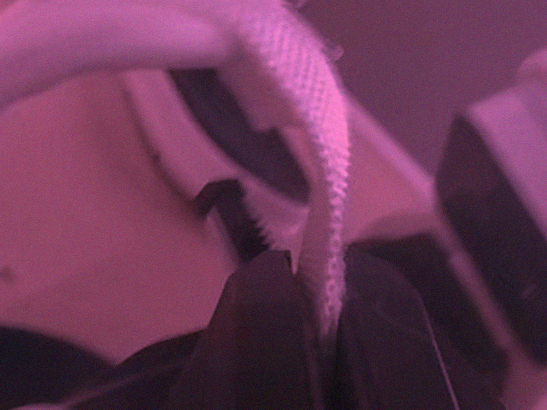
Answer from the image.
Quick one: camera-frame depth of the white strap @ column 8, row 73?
0.062 metres

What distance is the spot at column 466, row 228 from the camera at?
0.140 metres

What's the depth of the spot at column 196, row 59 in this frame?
0.071 metres

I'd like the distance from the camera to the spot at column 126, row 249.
0.273 metres

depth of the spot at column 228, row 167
0.330 metres

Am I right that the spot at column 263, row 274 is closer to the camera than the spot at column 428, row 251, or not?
yes

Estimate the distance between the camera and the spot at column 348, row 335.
0.073 metres

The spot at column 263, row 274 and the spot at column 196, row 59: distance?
0.024 metres

